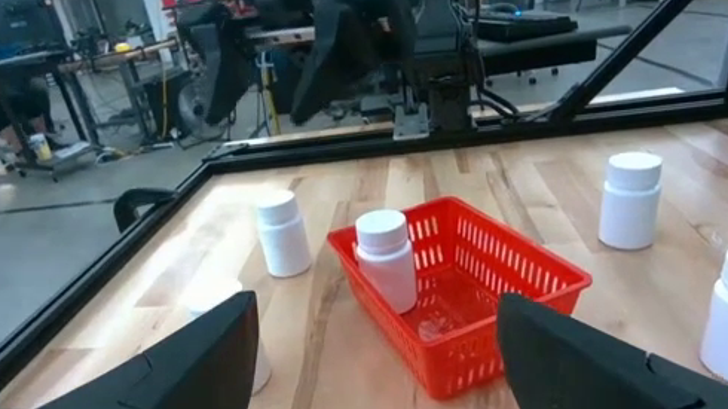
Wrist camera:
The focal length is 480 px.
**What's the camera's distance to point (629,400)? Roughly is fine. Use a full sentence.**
Point (629,400) lies at roughly 0.07 m from the camera.

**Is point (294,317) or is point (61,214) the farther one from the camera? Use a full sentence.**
Checking point (294,317) against point (61,214), the farther from the camera turns out to be point (61,214).

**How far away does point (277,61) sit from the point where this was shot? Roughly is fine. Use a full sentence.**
The range from the camera to point (277,61) is 1.06 m.

